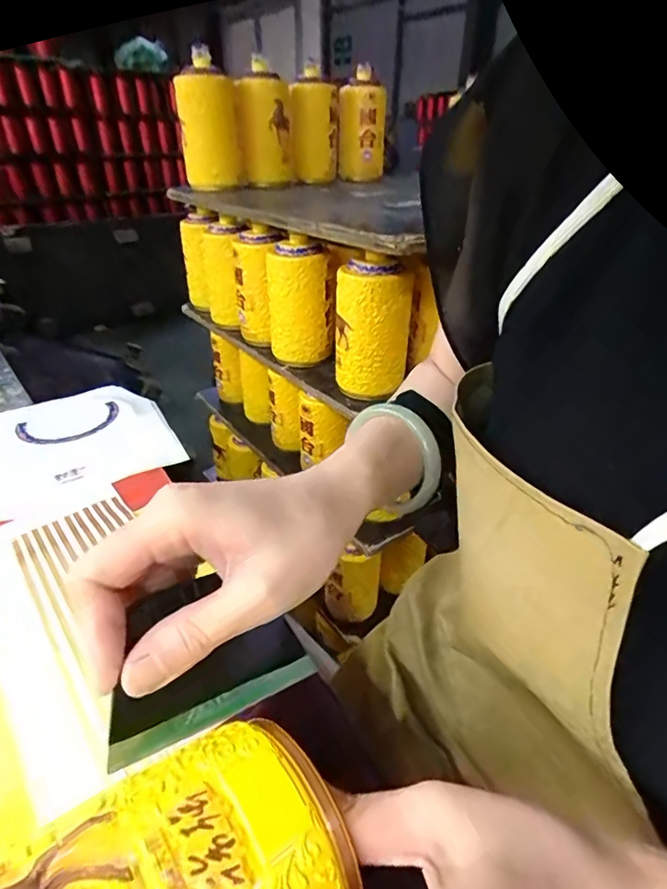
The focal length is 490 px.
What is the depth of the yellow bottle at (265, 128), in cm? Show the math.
Endpoints: (258, 54), (272, 186)
Physical size ≈ 22.9 cm
Size in pixels = sqrt((272 - 258)^2 + (186 - 54)^2) = 133 px
Depth = focal length * physical size / size in pixels = 490 * 22.9 / 133 = 84.4 cm
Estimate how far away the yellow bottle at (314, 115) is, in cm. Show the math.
Endpoints: (314, 61), (314, 184)
Physical size ≈ 22.7 cm
Size in pixels = 184 - 61 = 123 px
Depth = focal length * physical size / size in pixels = 490 * 22.7 / 123 = 90.4 cm
